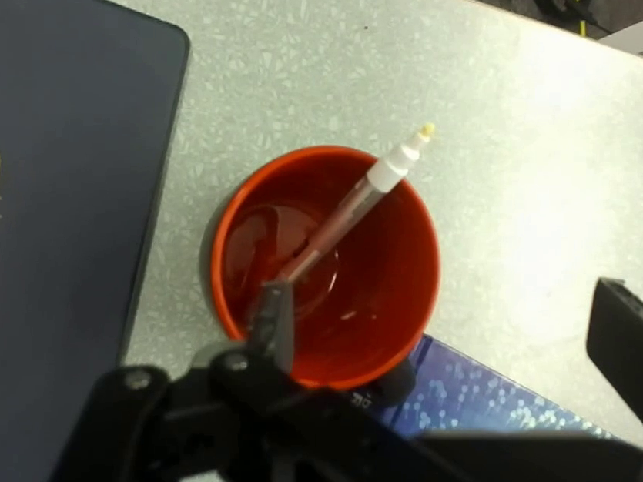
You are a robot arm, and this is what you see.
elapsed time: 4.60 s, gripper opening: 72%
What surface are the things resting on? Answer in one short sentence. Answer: They are on a pale, speckled tabletop.
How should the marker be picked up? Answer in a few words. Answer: Gently, by its raised end
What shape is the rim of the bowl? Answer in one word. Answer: Round
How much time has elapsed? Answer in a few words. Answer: 4.60 s
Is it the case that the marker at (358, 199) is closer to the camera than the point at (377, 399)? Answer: yes
